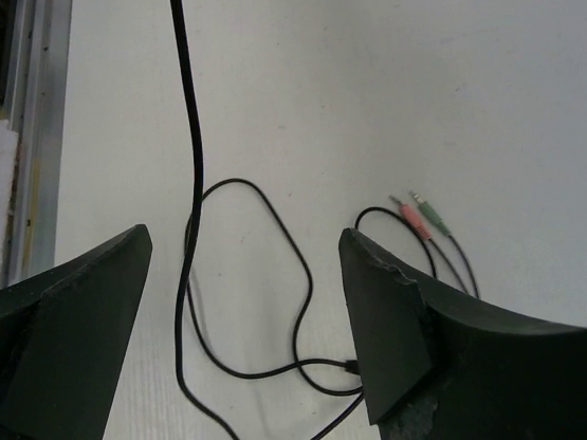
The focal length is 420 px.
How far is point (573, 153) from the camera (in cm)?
36.4
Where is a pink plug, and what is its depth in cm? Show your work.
Pixel: (407, 213)
Opposite edges: (394, 197), (430, 237)
Apparent size = sqrt((430 - 394)^2 + (237 - 197)^2) = 54 px
Physical size ≈ 4.4 cm
Distance = focal length * physical size / apparent size = 420 * 4.4 / 54 = 34.2 cm
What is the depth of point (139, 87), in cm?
40.2
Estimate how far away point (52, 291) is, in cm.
8.7
